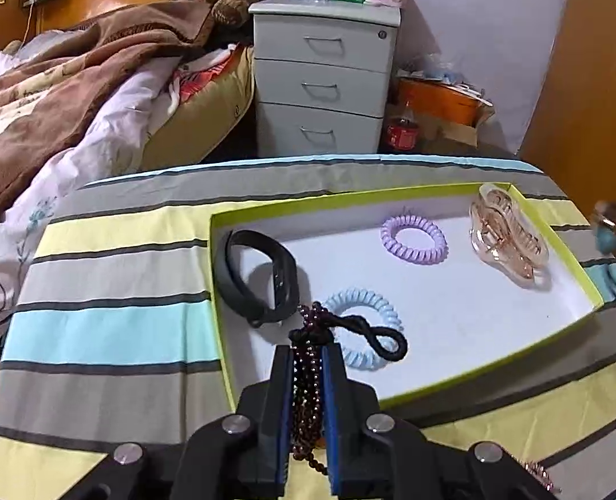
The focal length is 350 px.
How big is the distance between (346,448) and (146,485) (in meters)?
0.046

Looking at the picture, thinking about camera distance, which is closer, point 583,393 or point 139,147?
point 583,393

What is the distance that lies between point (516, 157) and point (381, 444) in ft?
5.262

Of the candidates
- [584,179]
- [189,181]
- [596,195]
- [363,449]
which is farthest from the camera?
[584,179]

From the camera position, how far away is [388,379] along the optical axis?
0.638 feet

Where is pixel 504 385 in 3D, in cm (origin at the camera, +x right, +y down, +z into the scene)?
(13.0, 8.8, 19.3)

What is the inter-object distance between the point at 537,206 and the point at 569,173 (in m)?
0.755

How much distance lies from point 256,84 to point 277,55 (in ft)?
0.385

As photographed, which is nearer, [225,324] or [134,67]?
[225,324]

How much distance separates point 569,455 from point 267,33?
1033 mm

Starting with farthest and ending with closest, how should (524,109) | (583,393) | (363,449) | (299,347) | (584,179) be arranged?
(524,109), (584,179), (583,393), (299,347), (363,449)

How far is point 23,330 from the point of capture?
19.5 centimetres

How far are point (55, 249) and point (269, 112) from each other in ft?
2.863

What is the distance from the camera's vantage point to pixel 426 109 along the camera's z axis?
3.583 feet

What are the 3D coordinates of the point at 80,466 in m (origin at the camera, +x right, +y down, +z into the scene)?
(-0.130, 0.122, 0.141)

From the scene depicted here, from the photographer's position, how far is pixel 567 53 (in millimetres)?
830

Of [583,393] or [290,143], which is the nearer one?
[583,393]

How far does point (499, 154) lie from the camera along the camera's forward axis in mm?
1345

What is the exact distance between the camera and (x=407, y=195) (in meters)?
0.278

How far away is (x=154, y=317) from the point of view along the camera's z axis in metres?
0.216

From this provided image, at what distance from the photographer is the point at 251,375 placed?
192mm

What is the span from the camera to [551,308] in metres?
0.236

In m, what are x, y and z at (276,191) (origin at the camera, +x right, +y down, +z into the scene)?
(-0.028, -0.052, 0.312)
